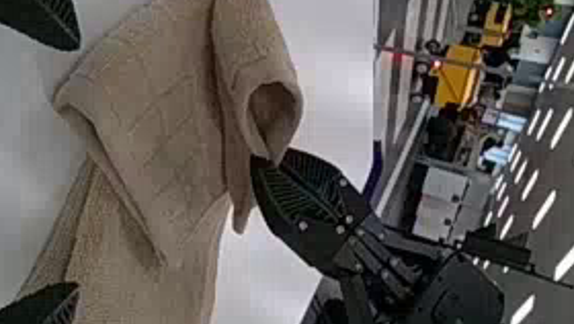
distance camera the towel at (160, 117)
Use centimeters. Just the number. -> 26.2
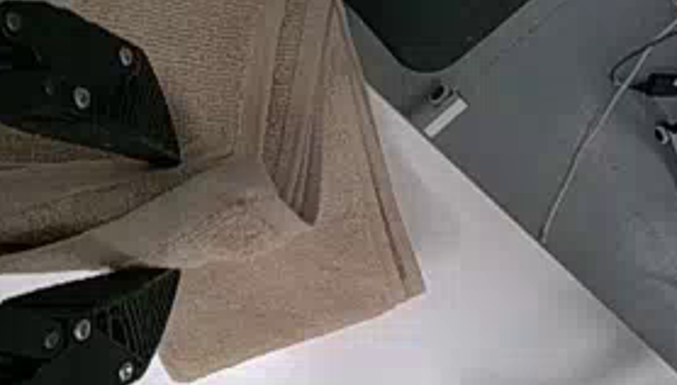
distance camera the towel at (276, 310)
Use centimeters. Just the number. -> 34.5
